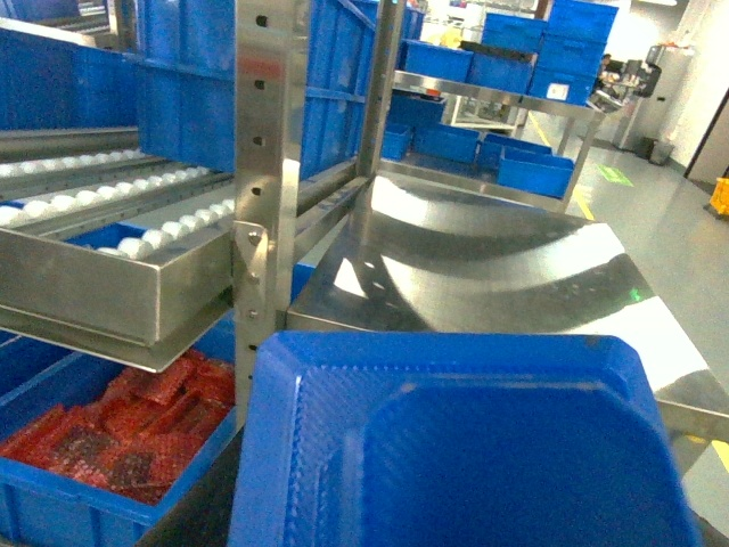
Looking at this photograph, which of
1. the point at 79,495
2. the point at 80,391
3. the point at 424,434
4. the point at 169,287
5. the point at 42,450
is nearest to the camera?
the point at 424,434

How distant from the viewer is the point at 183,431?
33.89 inches

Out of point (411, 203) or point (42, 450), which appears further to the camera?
point (411, 203)

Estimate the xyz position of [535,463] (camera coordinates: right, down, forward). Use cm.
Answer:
(2.2, 2.4, 6.2)

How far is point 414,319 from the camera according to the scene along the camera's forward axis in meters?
0.593

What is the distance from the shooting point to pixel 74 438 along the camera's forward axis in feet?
2.473

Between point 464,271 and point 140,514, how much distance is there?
562 millimetres

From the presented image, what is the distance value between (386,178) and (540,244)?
37.1 cm

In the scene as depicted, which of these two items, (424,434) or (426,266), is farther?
(426,266)

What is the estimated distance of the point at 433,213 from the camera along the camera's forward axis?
946 millimetres

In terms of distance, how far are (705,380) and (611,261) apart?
1.112 ft

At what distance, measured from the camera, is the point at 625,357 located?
7.4cm

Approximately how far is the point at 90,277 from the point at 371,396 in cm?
38.6

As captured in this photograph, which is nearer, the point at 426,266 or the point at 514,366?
the point at 514,366

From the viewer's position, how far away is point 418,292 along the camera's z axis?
0.656 m

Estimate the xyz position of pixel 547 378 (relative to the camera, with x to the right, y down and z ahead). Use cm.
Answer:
(2.5, 1.4, 6.7)

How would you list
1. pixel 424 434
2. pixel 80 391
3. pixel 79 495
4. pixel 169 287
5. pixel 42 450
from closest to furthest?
pixel 424 434
pixel 169 287
pixel 79 495
pixel 42 450
pixel 80 391

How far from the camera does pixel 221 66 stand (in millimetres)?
777

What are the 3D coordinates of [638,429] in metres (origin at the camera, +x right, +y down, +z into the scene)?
(0.036, 0.020, 0.062)

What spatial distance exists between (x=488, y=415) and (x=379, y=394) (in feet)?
0.050

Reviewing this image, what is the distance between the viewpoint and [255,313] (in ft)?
1.732

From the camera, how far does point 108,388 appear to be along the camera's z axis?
92.0 centimetres

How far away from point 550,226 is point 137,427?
2.985ft
